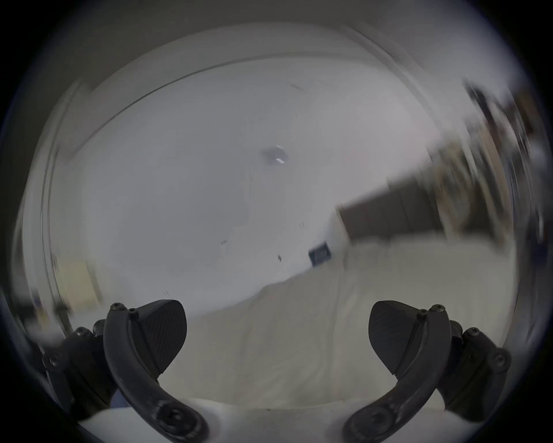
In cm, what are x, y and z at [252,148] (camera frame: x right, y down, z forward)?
(-21.0, -64.5, 135.4)

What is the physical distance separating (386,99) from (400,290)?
306.0 cm

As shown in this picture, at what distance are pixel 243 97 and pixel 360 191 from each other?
1597mm

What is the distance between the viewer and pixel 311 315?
575 mm

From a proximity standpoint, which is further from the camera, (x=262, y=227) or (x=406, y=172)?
(x=406, y=172)

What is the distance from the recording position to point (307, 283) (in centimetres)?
95.2

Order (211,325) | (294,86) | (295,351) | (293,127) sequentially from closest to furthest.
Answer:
(295,351) < (211,325) < (293,127) < (294,86)

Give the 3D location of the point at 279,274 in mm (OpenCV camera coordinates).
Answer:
(21, 401, 1206)

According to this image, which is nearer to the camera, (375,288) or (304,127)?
(375,288)

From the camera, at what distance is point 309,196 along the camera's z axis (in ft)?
4.417

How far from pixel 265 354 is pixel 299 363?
0.139 meters

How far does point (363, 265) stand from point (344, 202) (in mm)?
756

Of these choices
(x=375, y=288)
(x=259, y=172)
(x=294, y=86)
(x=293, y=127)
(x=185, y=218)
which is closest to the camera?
(x=375, y=288)

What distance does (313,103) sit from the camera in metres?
1.559

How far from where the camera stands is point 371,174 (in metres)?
1.494

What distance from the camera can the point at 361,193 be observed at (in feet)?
4.703

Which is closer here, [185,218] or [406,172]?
[185,218]

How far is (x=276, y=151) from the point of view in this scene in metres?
1.379

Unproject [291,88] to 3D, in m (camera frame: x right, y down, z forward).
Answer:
(0.182, -1.618, 1.568)

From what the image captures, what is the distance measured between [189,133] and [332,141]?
143.4 cm

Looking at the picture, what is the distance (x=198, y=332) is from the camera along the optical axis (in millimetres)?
721

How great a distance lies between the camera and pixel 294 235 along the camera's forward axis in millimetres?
1276

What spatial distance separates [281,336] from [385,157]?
2037mm
